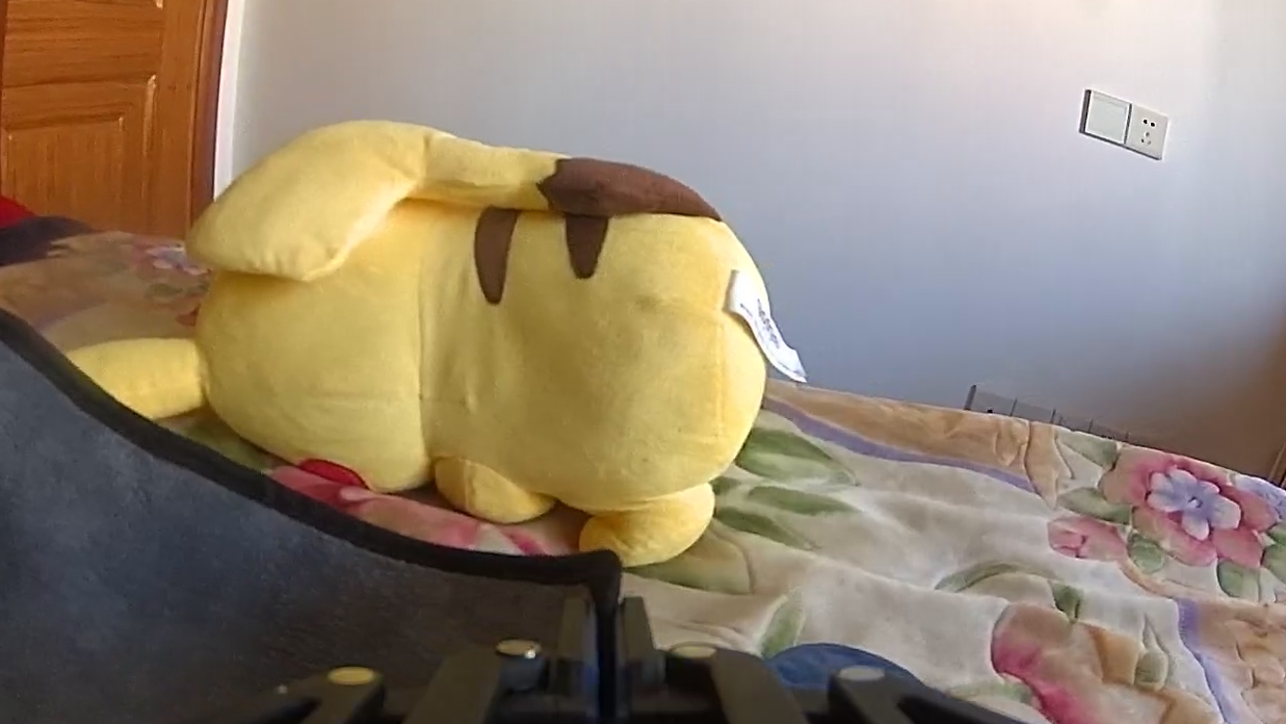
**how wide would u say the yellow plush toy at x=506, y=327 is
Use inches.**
8.4

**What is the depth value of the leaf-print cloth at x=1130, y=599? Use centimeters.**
43.0

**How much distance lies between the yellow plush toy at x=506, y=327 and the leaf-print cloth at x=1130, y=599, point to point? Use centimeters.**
44.9

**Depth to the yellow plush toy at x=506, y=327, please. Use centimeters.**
42.4

